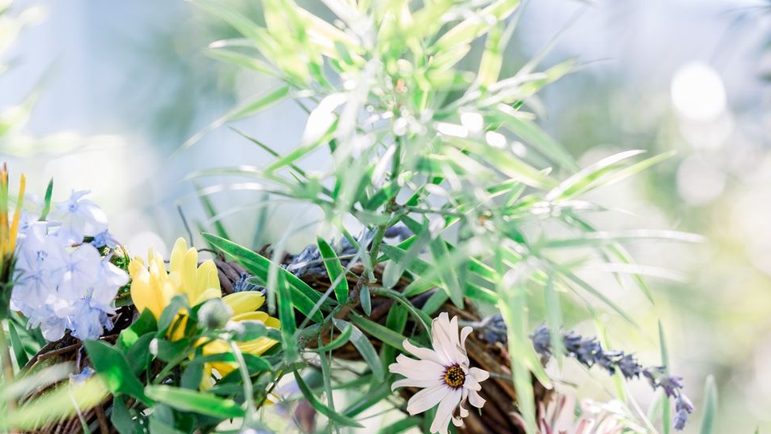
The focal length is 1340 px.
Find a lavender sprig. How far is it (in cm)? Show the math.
Position in the image: (600, 360)
Opposite edges: (484, 320), (692, 403)
Apparent size = sqrt((692 - 484)**2 + (403 - 320)**2) = 224 px
Physical size ~ 9.4 cm
Depth = focal length * physical size / apparent size = 1340 * 9.4 / 224 = 56.2 cm
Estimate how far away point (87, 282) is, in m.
0.51
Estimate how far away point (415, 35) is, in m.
0.50
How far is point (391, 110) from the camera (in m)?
0.51
